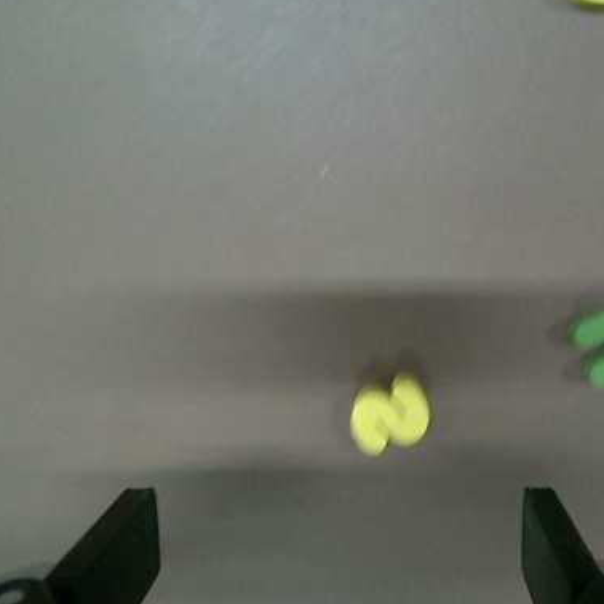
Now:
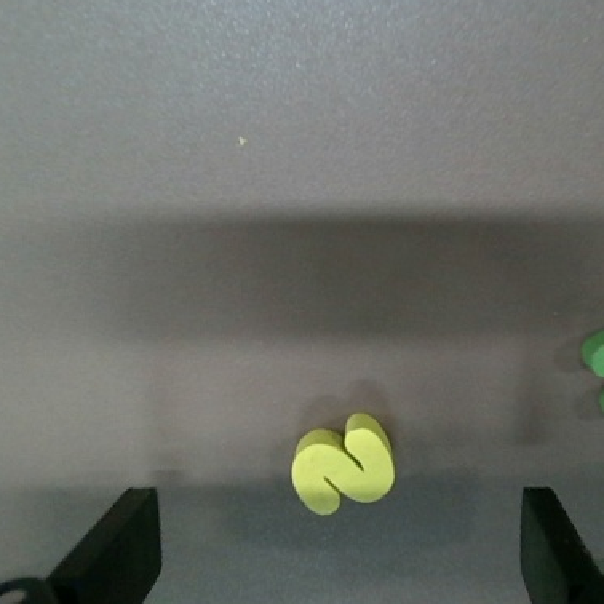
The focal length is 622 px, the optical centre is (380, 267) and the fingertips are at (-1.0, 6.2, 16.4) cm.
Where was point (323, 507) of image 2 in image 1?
[373, 449]
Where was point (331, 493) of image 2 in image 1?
[379, 438]
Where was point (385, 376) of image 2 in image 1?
[422, 344]
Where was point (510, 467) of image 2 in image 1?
[516, 422]
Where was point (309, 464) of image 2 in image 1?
[363, 414]
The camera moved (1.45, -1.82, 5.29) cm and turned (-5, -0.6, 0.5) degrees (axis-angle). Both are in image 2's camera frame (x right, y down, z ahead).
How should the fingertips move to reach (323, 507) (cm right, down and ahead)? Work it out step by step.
Same point in image 1: (373, 449)
Lens distortion: small
Without the rotation = (373, 449) rotated by (5, 0.6, -0.5) degrees = (381, 391)
Parallax in y = 391 - 507 = -116 px
Pixels from centre = 391 - 267 = 124 px
Depth = (focal length · move down - pixels from centre · move ahead) / parallax = (622 · (-1.82) - 124 · 5.29) / (-116) = (-1132.04 - 655.96) / (-116) = -1788 / (-116) = 15.4 cm
Right of the camera = (x - centre x) · depth / focal length = (323 - 380) · 15.4 / 622 = -1.4 cm
Down from the camera = (y - centre y) · depth / focal length = (507 - 267) · 15.4 / 622 = 5.9 cm
Offset = (right, down, depth) - fingertips = (-1.4, 5.9, 15.4) - (-1.0, 6.2, 16.4) = (-0.4, -0.3, -1.0) cm
Between the fingers? yes
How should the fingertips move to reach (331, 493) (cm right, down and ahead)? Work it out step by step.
Same point in image 1: (379, 438)
Lens distortion: small
Without the rotation = (379, 438) rotated by (5, 0.6, -0.5) degrees = (387, 381)
Parallax in y = 381 - 493 = -112 px
Pixels from centre = 381 - 267 = 114 px
Depth = (focal length · move down - pixels from centre · move ahead) / parallax = (622 · (-1.82) - 114 · 5.29) / (-112) = (-1132.04 - 603.06) / (-112) = -1735.1 / (-112) = 15.5 cm
Right of the camera = (x - centre x) · depth / focal length = (331 - 380) · 15.5 / 622 = -1.2 cm
Down from the camera = (y - centre y) · depth / focal length = (493 - 267) · 15.5 / 622 = 5.6 cm
Offset = (right, down, depth) - fingertips = (-1.2, 5.6, 15.5) - (-1.0, 6.2, 16.4) = (-0.2, -0.6, -0.9) cm
Between the fingers? yes
